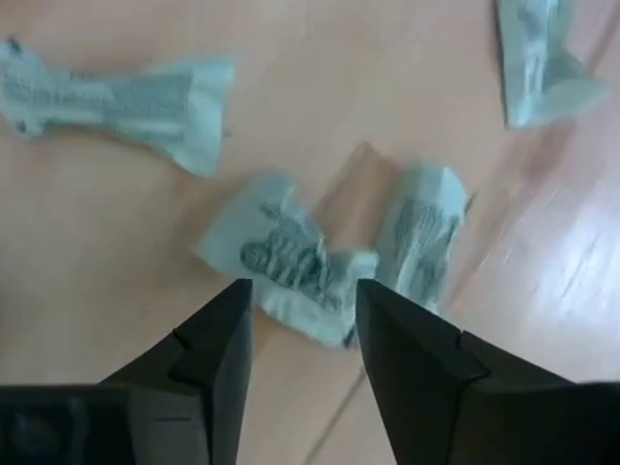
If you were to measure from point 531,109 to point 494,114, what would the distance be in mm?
16

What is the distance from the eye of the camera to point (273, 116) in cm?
12.0

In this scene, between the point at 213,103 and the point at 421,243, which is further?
the point at 421,243

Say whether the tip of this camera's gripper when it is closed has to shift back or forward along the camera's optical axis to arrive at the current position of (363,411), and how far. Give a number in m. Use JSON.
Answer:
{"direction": "forward", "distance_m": 0.024}

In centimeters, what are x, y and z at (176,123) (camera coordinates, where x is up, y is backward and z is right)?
(2.7, -10.2, -3.4)

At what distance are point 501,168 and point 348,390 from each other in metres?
0.093

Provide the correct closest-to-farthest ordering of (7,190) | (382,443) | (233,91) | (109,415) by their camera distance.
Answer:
1. (109,415)
2. (7,190)
3. (233,91)
4. (382,443)

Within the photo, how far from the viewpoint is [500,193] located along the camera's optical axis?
15.3 centimetres

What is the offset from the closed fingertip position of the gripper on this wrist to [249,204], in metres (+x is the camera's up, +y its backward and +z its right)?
(0.025, -0.003, -0.017)

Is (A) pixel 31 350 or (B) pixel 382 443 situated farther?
(B) pixel 382 443

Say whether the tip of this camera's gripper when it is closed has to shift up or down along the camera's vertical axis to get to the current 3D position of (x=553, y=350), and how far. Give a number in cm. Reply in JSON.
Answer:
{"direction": "down", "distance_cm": 2.6}

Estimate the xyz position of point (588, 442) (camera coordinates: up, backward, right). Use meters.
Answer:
(-0.020, -0.043, 0.027)

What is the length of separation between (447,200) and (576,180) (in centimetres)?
6.5

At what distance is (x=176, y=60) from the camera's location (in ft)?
0.359

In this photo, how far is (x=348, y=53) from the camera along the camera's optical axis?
5.09 inches

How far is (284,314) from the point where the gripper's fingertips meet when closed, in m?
0.012

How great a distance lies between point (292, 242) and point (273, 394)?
0.046 metres

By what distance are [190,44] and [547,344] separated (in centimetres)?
15.9

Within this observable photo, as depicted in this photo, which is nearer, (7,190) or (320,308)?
(7,190)

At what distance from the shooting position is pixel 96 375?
0.339 ft

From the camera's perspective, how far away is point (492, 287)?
0.499 feet

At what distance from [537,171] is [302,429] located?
0.401 ft

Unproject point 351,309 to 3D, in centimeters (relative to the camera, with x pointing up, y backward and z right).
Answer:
(-2.2, -12.3, 1.2)

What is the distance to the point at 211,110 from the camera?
10.6 cm

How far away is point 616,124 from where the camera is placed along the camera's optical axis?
0.574 feet

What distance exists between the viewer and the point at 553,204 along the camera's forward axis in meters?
0.163

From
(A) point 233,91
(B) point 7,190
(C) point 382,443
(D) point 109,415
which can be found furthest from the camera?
(C) point 382,443
